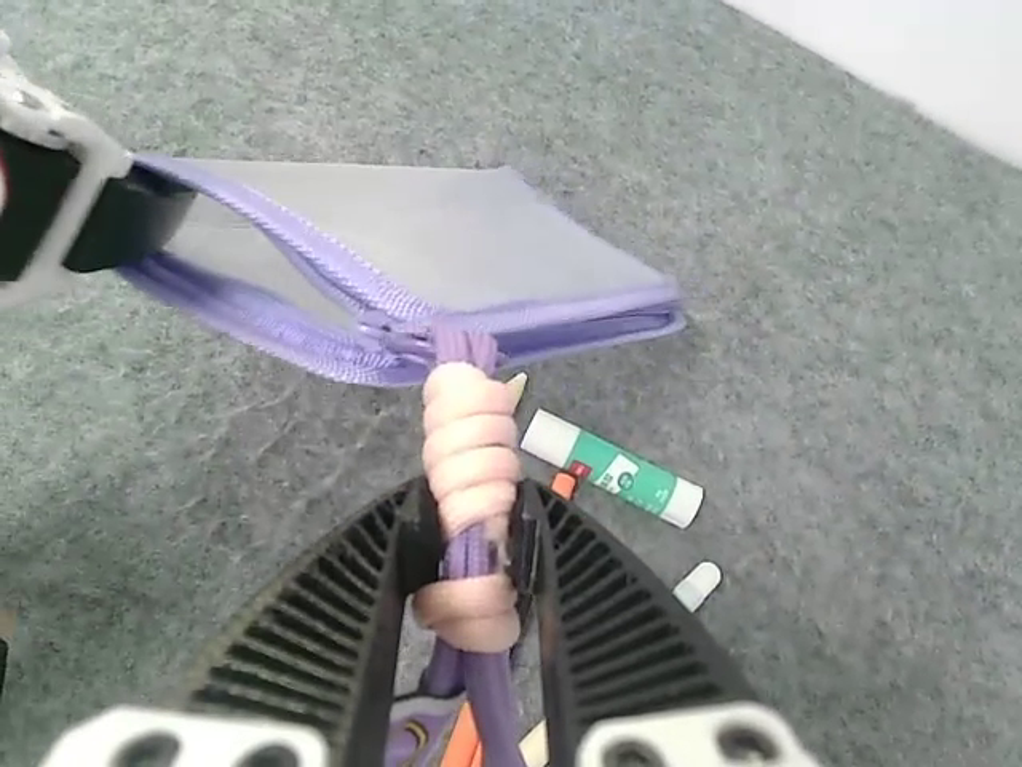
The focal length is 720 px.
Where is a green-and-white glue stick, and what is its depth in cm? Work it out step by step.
Location: (554, 440)
Edge pixels: (527, 427), (696, 510)
Apparent span = sqrt((696 - 527)^2 + (510 - 427)^2) = 188 px
Real span: about 8.2 cm
Depth = focal length * real span / apparent span = 720 * 8.2 / 188 = 31.4 cm
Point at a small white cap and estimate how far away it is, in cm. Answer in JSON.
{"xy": [705, 579], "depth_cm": 31.3}
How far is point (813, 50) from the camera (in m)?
0.453
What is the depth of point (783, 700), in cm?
29.8
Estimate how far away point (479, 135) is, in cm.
40.9
